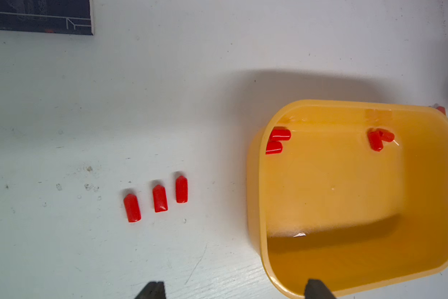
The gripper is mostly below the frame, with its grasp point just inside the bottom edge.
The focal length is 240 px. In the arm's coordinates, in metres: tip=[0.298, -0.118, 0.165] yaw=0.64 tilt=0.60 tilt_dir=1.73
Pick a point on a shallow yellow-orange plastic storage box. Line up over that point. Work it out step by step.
Shallow yellow-orange plastic storage box: at (355, 214)
Spot straight below the gripper: (190, 218)
Error right in the picture ≈ 0.202 m
Error up in the picture ≈ -0.006 m
Picture right, in the arm's axes = (cos(yaw), sin(yaw)) = (cos(0.64), sin(0.64)) = (0.802, 0.597)
Picture up, in the arm's axes = (-sin(yaw), cos(yaw)) = (-0.597, 0.802)
Move = error right × picture right + error up × picture up = 0.202 × (0.802, 0.597) + (-0.006) × (-0.597, 0.802) = (0.166, 0.116) m
Goal = tip + move = (0.298, -0.118) + (0.166, 0.116) = (0.464, -0.002) m
Length of the move = √(0.166² + 0.116²) = 0.203 m
Lined up before moving (within 0.02 m)? 0.203 ≥ 0.02, so no
